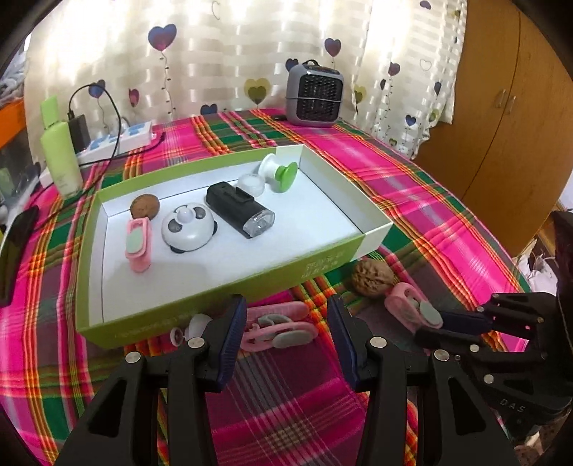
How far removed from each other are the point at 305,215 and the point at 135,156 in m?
0.285

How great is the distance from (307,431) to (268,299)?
3.64 inches

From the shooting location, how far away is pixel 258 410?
0.326 feet

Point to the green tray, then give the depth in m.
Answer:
[222, 286], 0.113 m

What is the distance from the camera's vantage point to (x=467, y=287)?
6.84 inches

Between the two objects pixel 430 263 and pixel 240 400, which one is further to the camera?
pixel 430 263

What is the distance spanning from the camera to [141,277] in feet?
0.468

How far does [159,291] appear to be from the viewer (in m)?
0.139

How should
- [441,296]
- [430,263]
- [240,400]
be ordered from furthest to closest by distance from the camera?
[430,263], [441,296], [240,400]

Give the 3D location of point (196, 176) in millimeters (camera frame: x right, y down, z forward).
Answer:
(-92, -69, 206)

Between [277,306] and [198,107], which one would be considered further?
[198,107]

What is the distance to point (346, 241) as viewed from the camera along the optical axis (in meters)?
0.147

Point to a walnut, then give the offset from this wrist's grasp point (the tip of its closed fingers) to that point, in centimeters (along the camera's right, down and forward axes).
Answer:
(145, 206), offset (-12.5, -6.8, 3.6)

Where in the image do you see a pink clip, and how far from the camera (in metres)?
(275, 328), 0.121 metres

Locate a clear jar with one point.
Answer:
(250, 183)

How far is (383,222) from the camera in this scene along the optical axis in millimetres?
176

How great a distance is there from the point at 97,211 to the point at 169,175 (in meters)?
0.083

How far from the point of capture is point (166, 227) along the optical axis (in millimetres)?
157

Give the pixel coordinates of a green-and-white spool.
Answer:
[279,172]

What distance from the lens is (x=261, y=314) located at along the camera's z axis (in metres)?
0.130

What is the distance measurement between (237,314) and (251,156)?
179 millimetres

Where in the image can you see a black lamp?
(240, 209)

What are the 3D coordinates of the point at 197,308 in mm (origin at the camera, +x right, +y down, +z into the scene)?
(-51, 37, 117)
